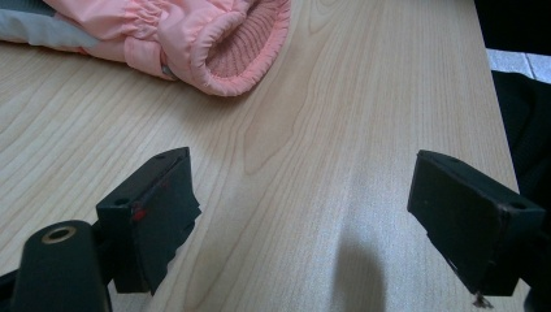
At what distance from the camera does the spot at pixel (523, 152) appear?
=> Roughly 0.206 metres from the viewpoint.
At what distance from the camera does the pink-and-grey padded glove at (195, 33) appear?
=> Roughly 0.128 metres from the viewpoint.
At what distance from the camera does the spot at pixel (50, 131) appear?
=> Roughly 0.135 metres from the viewpoint.
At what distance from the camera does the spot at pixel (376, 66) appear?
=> Roughly 0.187 metres from the viewpoint.
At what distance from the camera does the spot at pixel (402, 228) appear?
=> Roughly 0.120 metres from the viewpoint.
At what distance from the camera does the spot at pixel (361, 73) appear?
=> Roughly 0.182 metres from the viewpoint.
